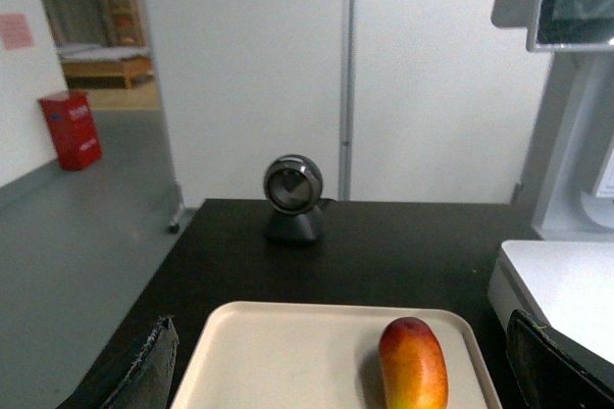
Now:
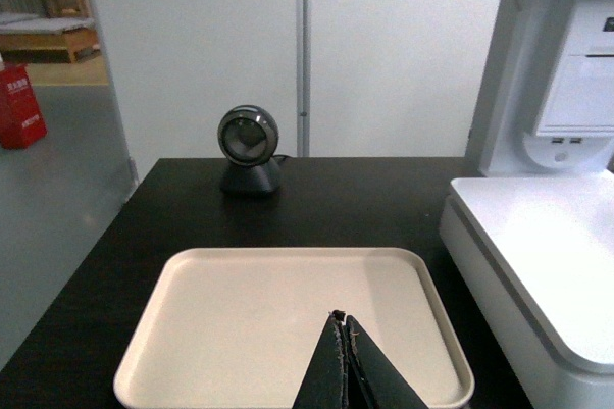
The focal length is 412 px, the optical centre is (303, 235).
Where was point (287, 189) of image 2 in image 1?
[330, 236]
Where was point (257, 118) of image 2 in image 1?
[302, 169]
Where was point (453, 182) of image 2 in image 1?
[504, 244]
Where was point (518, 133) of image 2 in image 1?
[576, 192]
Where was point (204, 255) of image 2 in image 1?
[247, 309]
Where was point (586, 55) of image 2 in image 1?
out of view
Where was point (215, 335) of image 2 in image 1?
[256, 397]
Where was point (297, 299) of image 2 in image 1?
[339, 362]
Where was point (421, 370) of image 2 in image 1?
out of view
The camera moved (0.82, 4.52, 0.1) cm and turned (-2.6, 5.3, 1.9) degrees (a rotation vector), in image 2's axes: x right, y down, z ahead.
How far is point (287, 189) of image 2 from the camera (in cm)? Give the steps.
Same point in image 1: (330, 236)
Lens distortion: small
With the camera's turn undone = (330, 236) rotated by (2.6, -5.3, -1.9) degrees = (292, 217)
Shift in y = 217 - 189 = 28 px
Pixels from centre = 217 - 235 = -18 px
Depth = (focal length * move down - pixels from centre * move ahead) / shift = (412 * 4.52 - (-18) * 0.1) / 28 = (1862.24 - (-1.8)) / 28 = 1864.04 / 28 = 66.6 cm
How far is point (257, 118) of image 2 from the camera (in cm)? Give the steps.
Same point in image 1: (302, 169)
Lens distortion: small
With the camera's turn undone = (302, 169) rotated by (2.6, -5.3, -1.9) degrees = (261, 150)
Shift in y = 150 - 118 = 32 px
Pixels from centre = 150 - 235 = -85 px
Depth = (focal length * move down - pixels from centre * move ahead) / shift = (412 * 4.52 - (-85) * 0.1) / 32 = (1862.24 - (-8.5)) / 32 = 1870.74 / 32 = 58.5 cm
